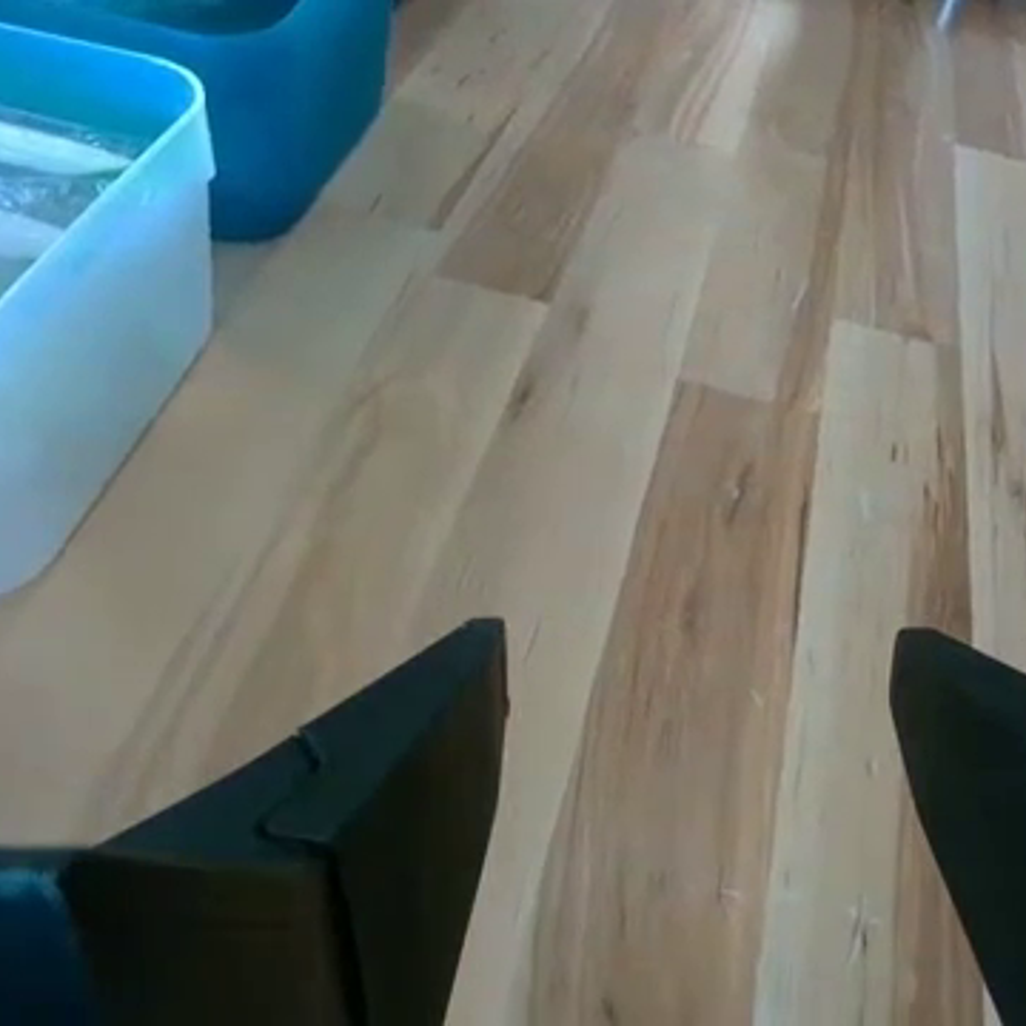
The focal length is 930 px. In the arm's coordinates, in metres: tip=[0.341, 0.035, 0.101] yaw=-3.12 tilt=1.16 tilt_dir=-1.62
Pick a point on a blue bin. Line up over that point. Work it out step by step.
Blue bin: at (292, 72)
Going straight down, the gripper lands at: (602, 967)
Gap right in the picture ~ -0.100 m
Gap up in the picture ~ 0.200 m
Picture right, in the arm's axes = (cos(yaw), sin(yaw)) = (cos(-3.12), sin(-3.12)) = (-1.000, -0.022)
Picture up, in the arm's axes = (-sin(yaw), cos(yaw)) = (0.022, -1.000)
Move = gap right * picture right + gap up * picture up = -0.100 * (-1.000, -0.022) + 0.200 * (0.022, -1.000) = (0.104, -0.198) m
Goal = tip + move = (0.341, 0.035) + (0.104, -0.198) = (0.445, -0.163) m
Distance to move = sqrt(0.104**2 + (-0.198)**2) = 0.224 m
Lined up already (within 0.02 m)? 0.224 >= 0.02, so no
